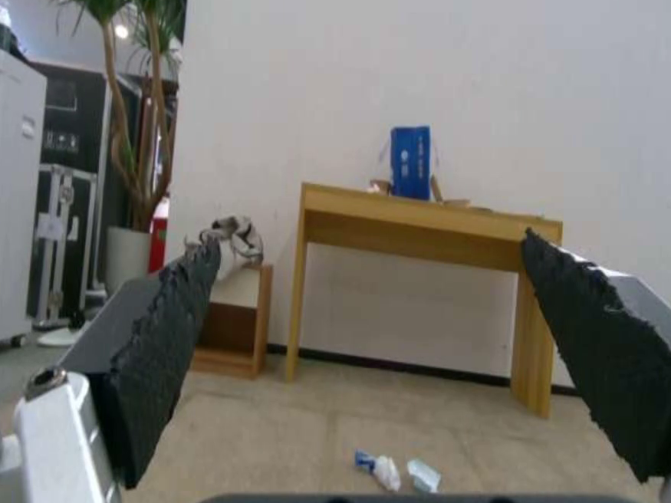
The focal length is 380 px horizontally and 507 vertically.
estimated depth of point (288, 80) = 2.4 m
point (378, 63) z distance from camera = 2.4 m
point (517, 454)/point (531, 3) closer to camera = point (517, 454)
